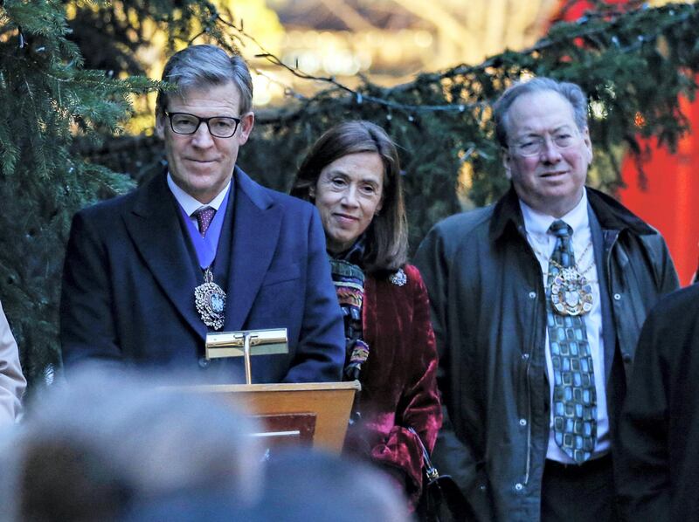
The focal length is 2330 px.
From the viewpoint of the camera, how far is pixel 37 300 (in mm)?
8617

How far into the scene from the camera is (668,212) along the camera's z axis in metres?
22.9

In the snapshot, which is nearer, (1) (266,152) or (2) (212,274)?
(2) (212,274)

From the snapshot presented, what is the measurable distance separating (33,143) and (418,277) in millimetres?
1874

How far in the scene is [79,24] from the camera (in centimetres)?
1241

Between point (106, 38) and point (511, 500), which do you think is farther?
point (106, 38)

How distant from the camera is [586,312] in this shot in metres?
8.62

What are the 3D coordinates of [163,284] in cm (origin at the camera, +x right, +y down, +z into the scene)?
(-56, 7, 702)

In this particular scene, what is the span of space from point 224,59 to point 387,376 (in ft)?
4.67

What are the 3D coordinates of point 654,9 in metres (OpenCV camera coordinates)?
(1.63, -1.35, 12.46)

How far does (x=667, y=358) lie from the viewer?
7.39 metres

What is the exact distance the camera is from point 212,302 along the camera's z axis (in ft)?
23.0

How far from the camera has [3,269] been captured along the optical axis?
8.27 m

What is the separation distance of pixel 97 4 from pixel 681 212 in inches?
638

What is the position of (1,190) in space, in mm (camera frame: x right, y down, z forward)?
(-1235, -250, 8281)

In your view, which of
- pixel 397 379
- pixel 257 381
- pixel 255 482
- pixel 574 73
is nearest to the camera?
pixel 255 482

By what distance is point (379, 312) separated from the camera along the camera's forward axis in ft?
27.2

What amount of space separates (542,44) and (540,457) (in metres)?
4.35

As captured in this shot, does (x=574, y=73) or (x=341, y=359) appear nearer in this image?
(x=341, y=359)

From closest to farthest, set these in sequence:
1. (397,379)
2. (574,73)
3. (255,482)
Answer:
(255,482)
(397,379)
(574,73)

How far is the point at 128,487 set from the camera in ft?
6.66

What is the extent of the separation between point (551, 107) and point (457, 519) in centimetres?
171

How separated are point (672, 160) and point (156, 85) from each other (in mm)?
13961
